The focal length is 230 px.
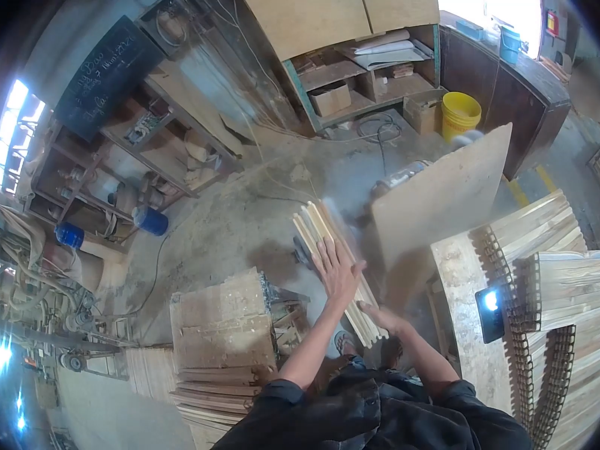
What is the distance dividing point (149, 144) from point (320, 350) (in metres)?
2.090

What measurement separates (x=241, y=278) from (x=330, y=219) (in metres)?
0.465

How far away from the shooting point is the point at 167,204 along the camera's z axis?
241.5 centimetres

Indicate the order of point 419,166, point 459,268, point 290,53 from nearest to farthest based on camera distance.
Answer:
1. point 459,268
2. point 419,166
3. point 290,53

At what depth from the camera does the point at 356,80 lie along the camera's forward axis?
164.8cm

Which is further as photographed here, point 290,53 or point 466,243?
point 290,53

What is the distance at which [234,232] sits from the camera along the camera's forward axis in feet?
6.491

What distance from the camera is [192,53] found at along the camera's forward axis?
157.3 cm

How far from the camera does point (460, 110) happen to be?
133.9 cm

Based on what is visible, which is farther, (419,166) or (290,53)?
(290,53)

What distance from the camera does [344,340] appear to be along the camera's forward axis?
129.2 cm

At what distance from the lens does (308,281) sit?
1599mm

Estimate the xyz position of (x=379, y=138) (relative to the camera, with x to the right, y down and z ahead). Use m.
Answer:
(0.690, -0.757, 1.837)

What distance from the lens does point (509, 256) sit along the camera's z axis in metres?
0.439

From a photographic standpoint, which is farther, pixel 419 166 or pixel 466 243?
pixel 419 166

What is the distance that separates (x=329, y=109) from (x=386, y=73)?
73.4 centimetres

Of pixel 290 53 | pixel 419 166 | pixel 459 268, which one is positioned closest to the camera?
pixel 459 268

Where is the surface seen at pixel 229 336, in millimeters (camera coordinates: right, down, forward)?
(-289, 451, 827)

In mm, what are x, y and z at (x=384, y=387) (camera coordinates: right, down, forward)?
(162, 308, 338)

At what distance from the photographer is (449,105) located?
1.336 meters

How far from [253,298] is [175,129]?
1900mm

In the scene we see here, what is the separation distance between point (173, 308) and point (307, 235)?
2.710ft

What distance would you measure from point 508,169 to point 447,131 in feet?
1.989
